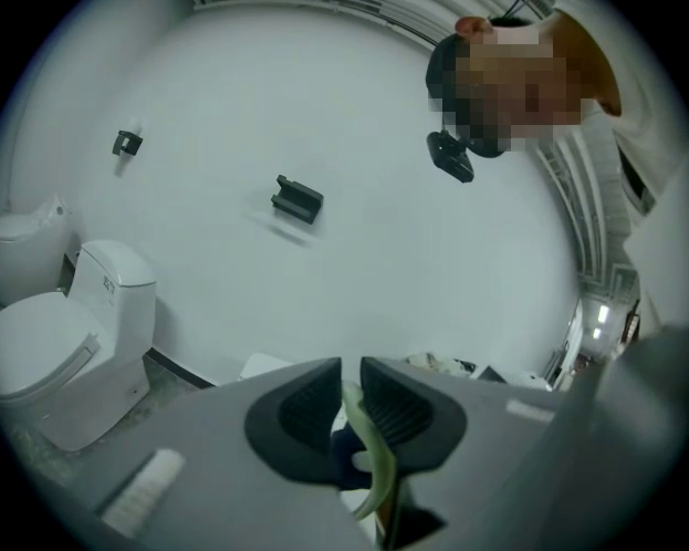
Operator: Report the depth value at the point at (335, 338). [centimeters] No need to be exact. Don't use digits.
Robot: seventy-one centimetres
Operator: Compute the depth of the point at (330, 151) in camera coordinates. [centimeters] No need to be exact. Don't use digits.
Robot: sixty centimetres
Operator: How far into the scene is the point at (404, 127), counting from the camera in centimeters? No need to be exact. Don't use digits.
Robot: sixty-three centimetres
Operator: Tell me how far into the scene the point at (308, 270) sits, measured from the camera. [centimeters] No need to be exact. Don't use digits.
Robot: sixty-five centimetres
